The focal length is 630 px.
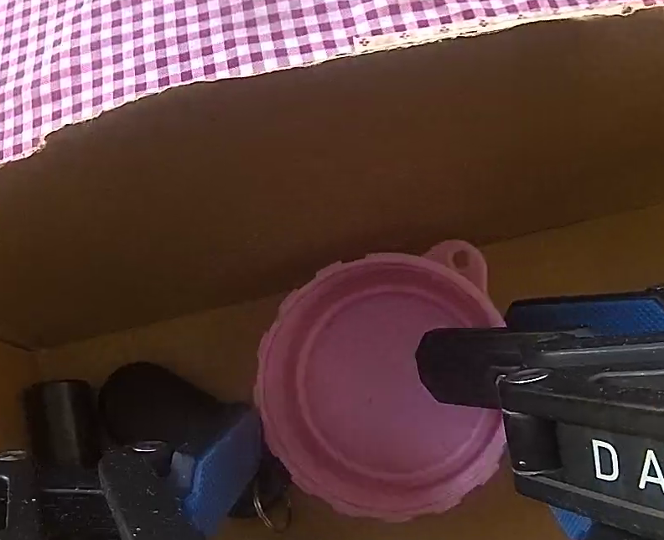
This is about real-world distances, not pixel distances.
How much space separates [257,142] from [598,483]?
0.076 m

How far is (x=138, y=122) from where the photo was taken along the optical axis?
0.092 metres

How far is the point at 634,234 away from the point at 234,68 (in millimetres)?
147

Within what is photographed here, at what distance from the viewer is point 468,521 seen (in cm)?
16.3

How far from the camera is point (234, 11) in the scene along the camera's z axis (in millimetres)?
222

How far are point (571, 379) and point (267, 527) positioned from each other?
0.344 ft

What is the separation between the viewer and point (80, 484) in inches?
3.64

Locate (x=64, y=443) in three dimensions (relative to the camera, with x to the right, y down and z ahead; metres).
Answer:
(-0.076, 0.048, 0.161)

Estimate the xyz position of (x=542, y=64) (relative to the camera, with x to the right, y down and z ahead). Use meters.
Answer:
(0.035, -0.035, 0.097)

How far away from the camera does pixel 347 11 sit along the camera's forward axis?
0.718 feet

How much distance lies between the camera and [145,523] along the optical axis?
79 mm

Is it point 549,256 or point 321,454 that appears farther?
point 549,256

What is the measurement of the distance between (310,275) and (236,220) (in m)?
0.047

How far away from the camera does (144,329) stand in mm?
181

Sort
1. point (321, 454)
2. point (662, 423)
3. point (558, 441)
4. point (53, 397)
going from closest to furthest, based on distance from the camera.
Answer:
point (662, 423)
point (558, 441)
point (321, 454)
point (53, 397)

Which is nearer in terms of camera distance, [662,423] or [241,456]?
[662,423]

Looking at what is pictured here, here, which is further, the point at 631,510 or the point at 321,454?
the point at 321,454

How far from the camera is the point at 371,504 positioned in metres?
0.135

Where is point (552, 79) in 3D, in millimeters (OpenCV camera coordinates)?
(38, -34, 102)

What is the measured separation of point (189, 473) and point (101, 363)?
0.296 ft

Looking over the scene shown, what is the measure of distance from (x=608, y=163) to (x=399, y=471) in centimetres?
9.0

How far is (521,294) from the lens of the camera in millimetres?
180

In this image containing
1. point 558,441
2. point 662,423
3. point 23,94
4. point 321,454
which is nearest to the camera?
point 662,423
